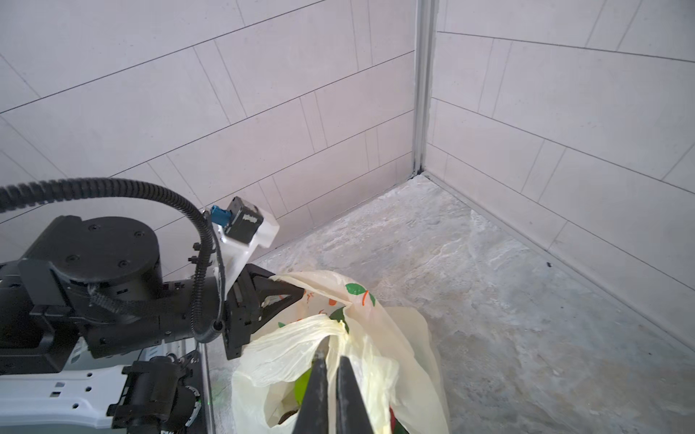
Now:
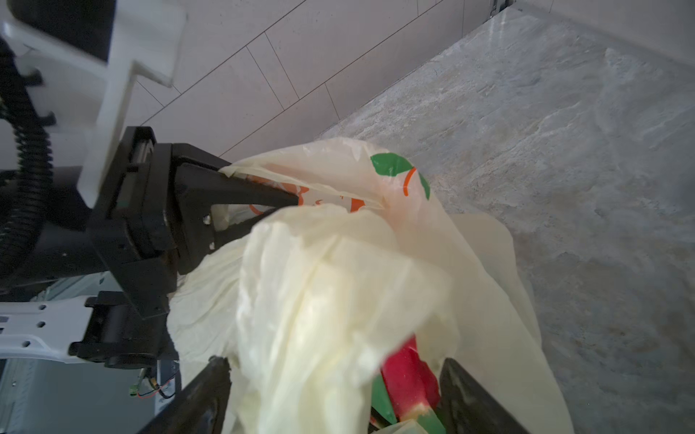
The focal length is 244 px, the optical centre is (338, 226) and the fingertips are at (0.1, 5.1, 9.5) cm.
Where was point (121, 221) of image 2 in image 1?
[243, 308]
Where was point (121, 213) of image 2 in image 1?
[241, 304]
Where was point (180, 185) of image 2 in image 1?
[257, 288]
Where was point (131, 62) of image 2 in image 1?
[257, 245]
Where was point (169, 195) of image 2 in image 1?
[256, 294]
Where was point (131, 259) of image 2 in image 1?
[241, 325]
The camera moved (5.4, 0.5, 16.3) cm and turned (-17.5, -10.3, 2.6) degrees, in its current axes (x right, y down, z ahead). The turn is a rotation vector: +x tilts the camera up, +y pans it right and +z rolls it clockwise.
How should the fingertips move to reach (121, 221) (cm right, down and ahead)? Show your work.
In image 1: (243, 308)
Lens distortion: small
Corrected for the turn = (243, 308) rotated by (17.5, 10.3, -2.6) degrees = (296, 231)
Disparity in x = 296 - 121 = 175 px
Pixels from centre = 296 - 338 = -42 px
Depth = (focal length * move right - pixels from centre * move ahead) / disparity = (244 * 5.4 - (-42) * 16.3) / 175 = (1317.6 - (-684.6)) / 175 = 2002.2 / 175 = 11.4 cm
Right of the camera = (x - centre x) * depth / focal length = (121 - 338) * 11.4 / 244 = -10.1 cm
Down from the camera = (y - centre y) * depth / focal length = (221 - 226) * 11.4 / 244 = -0.2 cm
Offset = (right, down, depth) - fingertips = (-10.1, -0.2, 11.4) - (0.1, 5.1, 9.5) = (-10.2, -5.3, 1.9) cm
Between the fingers? no
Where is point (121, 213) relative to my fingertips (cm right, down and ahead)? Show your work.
In image 1: (241, 304)
Lens distortion: small
Corrected for the turn = (241, 304) rotated by (17.5, 10.3, -2.6) degrees = (294, 228)
Disparity in x = 294 - 121 = 173 px
Pixels from centre = 294 - 338 = -44 px
Depth = (focal length * move right - pixels from centre * move ahead) / disparity = (244 * 5.4 - (-44) * 16.3) / 173 = (1317.6 - (-717.2)) / 173 = 2034.8 / 173 = 11.8 cm
Right of the camera = (x - centre x) * depth / focal length = (121 - 338) * 11.8 / 244 = -10.5 cm
Down from the camera = (y - centre y) * depth / focal length = (213 - 226) * 11.8 / 244 = -0.6 cm
Offset = (right, down, depth) - fingertips = (-10.5, -0.6, 11.8) - (0.1, 5.1, 9.5) = (-10.6, -5.7, 2.3) cm
Between the fingers? no
